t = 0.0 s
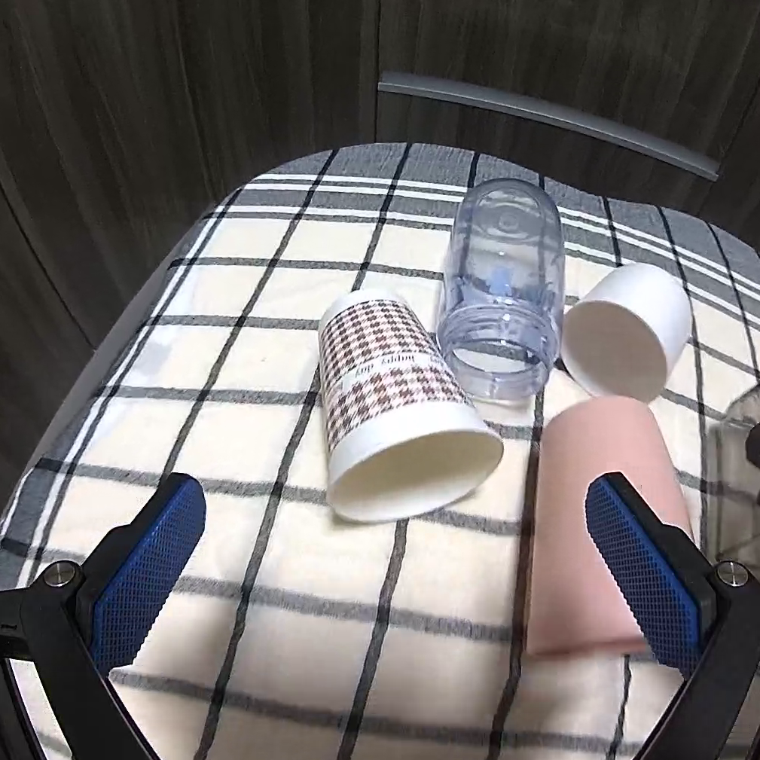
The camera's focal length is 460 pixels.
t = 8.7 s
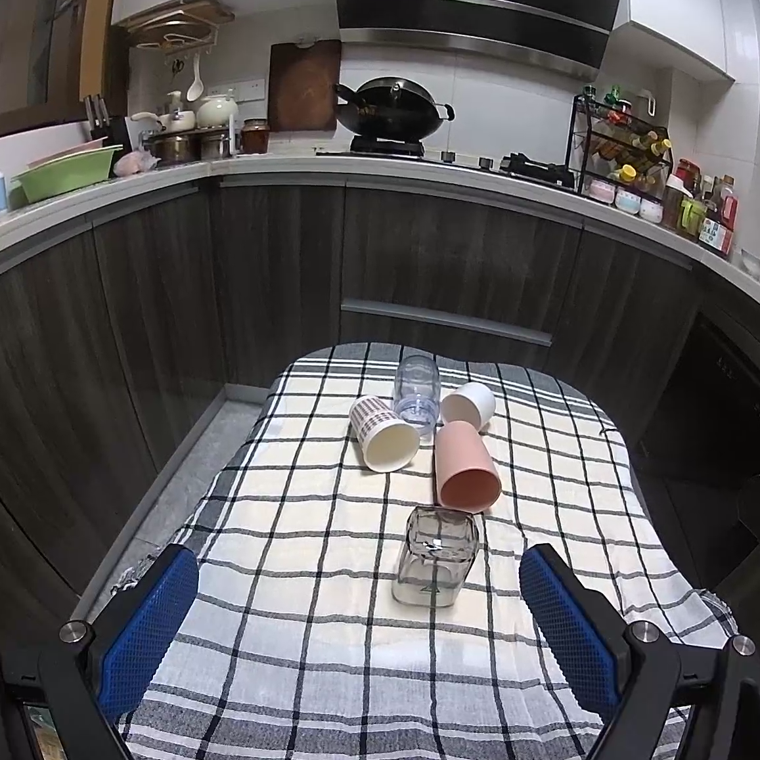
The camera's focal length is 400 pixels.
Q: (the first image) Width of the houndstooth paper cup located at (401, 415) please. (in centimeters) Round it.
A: 6cm
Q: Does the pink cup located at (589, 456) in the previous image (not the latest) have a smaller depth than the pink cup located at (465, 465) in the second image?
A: yes
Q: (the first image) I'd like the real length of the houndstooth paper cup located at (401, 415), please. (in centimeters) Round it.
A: 10cm
